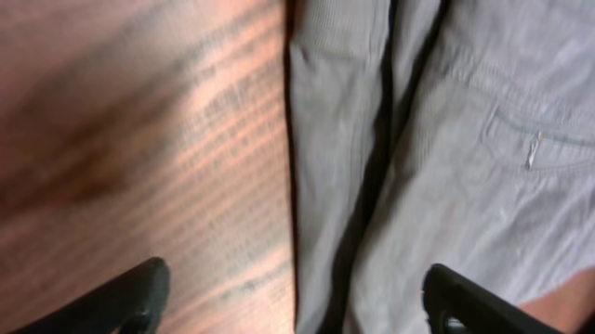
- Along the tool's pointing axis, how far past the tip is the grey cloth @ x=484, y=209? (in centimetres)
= 12.0
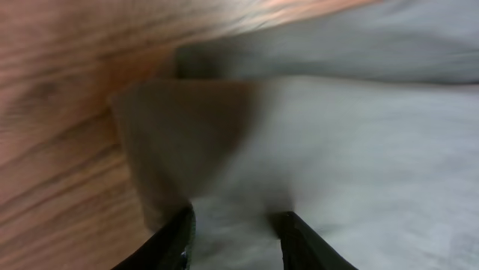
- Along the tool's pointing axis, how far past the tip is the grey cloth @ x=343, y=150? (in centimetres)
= 3.7
